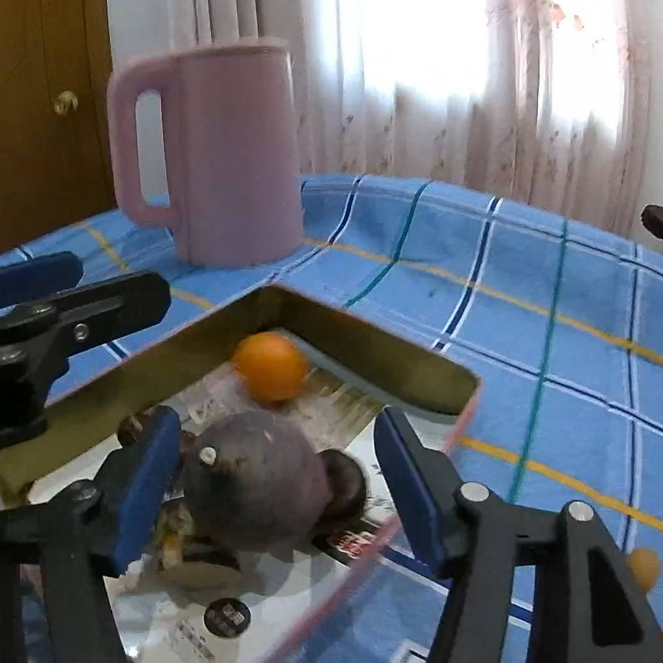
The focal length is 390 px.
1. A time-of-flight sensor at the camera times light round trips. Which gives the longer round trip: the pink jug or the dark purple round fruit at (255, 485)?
The pink jug.
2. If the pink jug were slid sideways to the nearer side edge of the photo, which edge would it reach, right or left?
Left.
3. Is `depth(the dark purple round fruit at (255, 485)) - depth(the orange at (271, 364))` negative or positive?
Negative.
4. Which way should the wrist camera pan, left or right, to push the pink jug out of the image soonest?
Right.
